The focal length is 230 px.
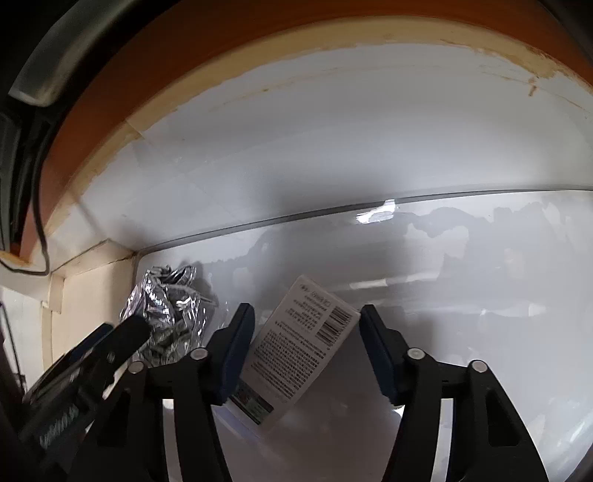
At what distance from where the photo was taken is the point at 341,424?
129mm

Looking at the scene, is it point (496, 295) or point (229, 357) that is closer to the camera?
point (229, 357)

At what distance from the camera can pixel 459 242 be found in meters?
0.14

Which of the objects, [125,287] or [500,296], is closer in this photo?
[500,296]

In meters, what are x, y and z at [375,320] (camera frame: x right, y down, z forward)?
(0.033, 0.032, 0.103)

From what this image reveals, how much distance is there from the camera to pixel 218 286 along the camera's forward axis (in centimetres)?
18.5

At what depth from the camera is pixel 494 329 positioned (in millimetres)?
118

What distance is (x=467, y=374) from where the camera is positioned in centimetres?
5.8

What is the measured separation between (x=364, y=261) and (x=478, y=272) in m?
0.09

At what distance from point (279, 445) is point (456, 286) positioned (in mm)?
182

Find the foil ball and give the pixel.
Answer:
(167, 312)

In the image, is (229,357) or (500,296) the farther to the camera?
(500,296)

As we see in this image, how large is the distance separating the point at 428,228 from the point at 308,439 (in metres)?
0.18

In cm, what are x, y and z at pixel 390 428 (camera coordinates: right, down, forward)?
(6.0, 12.5, 11.9)

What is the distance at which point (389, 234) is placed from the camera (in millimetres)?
158

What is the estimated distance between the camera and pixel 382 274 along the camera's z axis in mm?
150

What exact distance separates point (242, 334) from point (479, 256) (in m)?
0.17

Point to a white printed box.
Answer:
[300, 352]

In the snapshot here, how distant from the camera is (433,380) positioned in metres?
0.06
